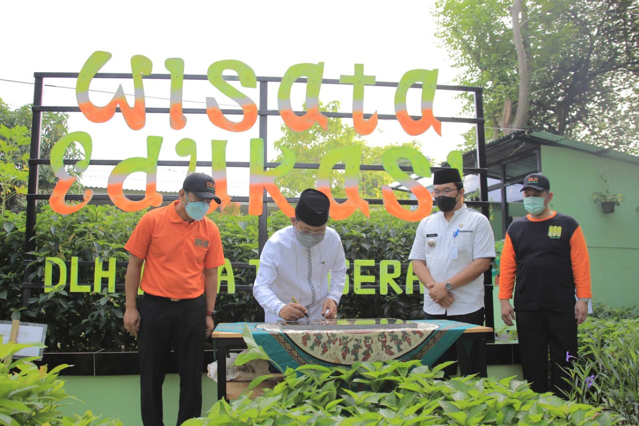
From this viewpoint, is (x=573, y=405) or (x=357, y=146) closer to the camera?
(x=573, y=405)

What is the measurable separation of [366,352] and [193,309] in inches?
49.2

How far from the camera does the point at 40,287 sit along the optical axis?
392 cm

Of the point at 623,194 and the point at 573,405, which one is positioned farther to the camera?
the point at 623,194

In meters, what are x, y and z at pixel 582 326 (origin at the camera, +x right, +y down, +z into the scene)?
(2.09, 0.90, 4.25)

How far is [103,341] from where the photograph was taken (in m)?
4.05

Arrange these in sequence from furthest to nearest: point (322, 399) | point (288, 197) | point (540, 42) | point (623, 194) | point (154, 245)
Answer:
point (540, 42) → point (623, 194) → point (288, 197) → point (154, 245) → point (322, 399)

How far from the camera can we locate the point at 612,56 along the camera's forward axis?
17328mm

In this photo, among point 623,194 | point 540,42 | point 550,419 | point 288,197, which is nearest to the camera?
point 550,419

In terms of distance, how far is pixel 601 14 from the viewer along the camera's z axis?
17.2m

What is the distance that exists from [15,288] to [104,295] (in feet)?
2.36

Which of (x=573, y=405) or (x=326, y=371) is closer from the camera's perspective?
(x=573, y=405)

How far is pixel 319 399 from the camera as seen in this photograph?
1.73 metres

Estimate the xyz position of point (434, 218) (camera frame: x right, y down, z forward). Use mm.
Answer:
(821, 39, 3828)

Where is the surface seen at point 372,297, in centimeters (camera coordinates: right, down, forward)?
(43, 68, 431)

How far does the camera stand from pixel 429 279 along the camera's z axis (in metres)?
3.64

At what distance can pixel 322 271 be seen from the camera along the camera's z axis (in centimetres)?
342

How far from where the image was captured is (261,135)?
416cm

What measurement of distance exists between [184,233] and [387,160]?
1.73 m

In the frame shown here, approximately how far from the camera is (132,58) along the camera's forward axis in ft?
13.4

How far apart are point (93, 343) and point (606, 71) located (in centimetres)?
1854

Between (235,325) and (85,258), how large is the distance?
1.77 m

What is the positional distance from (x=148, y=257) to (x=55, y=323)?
126cm
